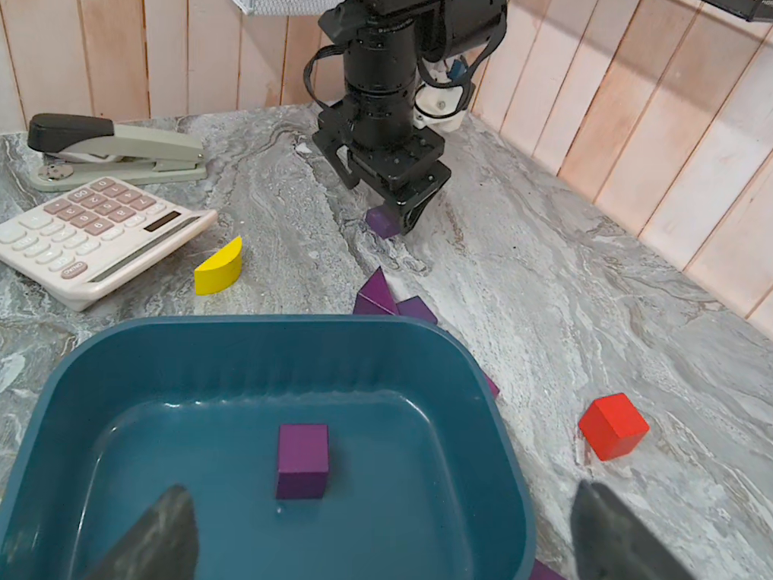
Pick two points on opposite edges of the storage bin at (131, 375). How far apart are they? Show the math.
Actual size ≈ 25.0 cm
Edges: (0, 501), (528, 492)
Size in the image = √((528 - 0)² + (501 - 492)²) = 528 px
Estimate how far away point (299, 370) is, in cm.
34.8
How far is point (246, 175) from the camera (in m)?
0.56
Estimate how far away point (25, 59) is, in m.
0.59
